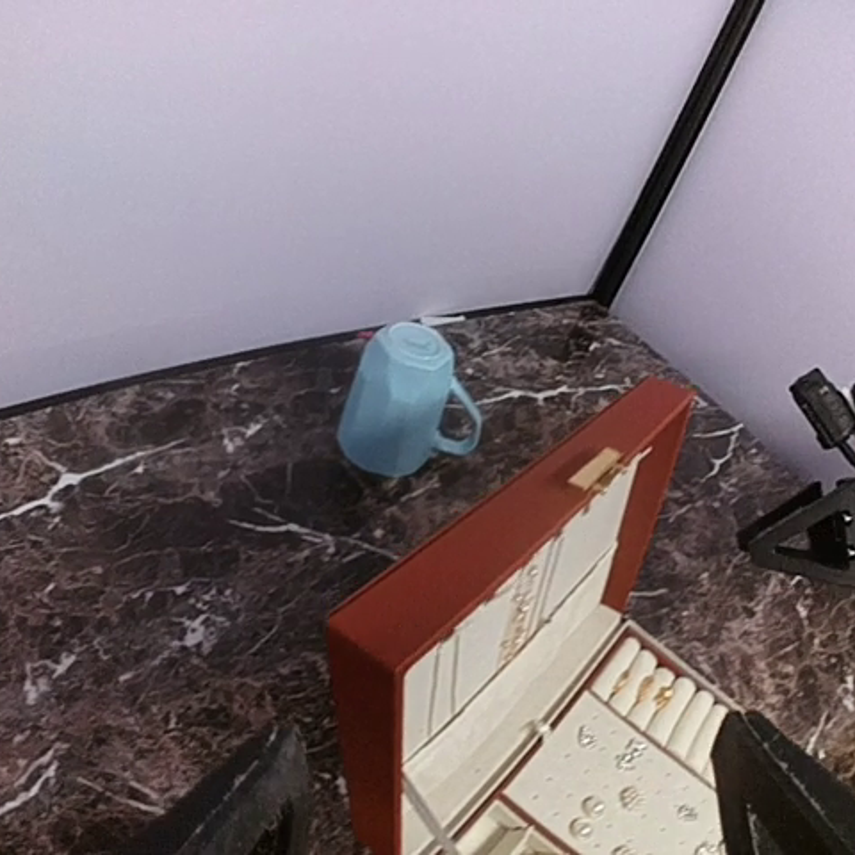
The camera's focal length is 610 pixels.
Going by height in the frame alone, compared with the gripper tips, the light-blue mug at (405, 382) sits higher.
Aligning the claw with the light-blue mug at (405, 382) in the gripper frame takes 7.4cm left and 6.2cm down.
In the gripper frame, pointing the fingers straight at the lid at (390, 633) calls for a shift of 3.3cm left and 3.0cm down.
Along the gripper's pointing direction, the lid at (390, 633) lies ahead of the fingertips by 6.2cm.
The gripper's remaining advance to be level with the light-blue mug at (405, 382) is 36.0cm.
